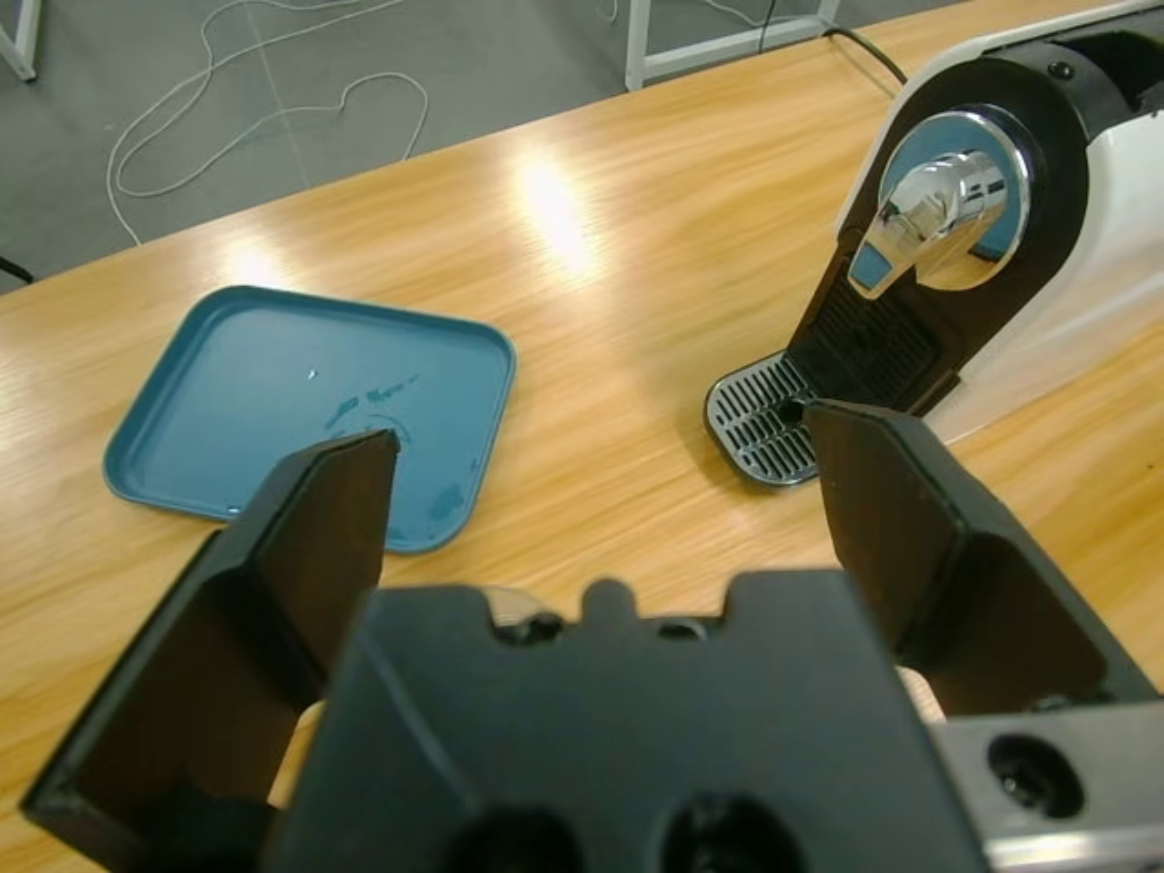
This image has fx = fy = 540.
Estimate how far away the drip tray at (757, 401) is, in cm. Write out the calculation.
Physical span: about 8.2 cm
Opposite edges: (741, 369), (798, 483)
Span in pixels = sqrt((798 - 741)^2 + (483 - 369)^2) = 127 px
Distance from the camera = focal length * physical span / span in pixels = 540 * 8.2 / 127 = 34.9 cm
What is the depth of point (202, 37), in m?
1.827
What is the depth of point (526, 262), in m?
0.418
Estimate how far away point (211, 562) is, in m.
0.073
